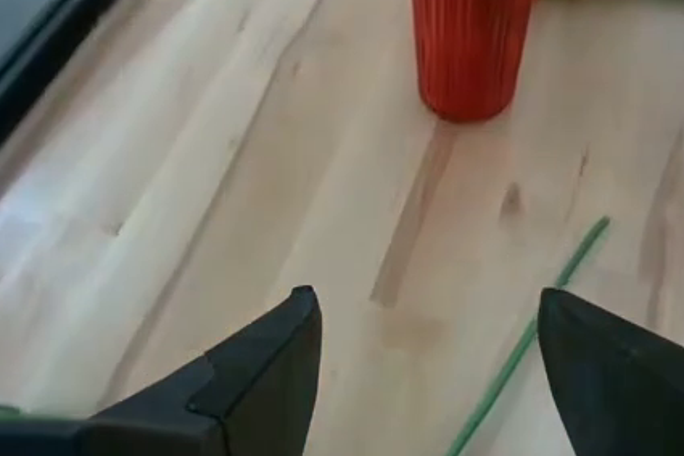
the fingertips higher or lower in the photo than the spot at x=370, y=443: higher
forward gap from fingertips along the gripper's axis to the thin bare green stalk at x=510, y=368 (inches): 3.4
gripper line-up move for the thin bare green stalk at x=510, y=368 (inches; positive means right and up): [1.7, -3.0]
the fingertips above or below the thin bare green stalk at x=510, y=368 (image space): above
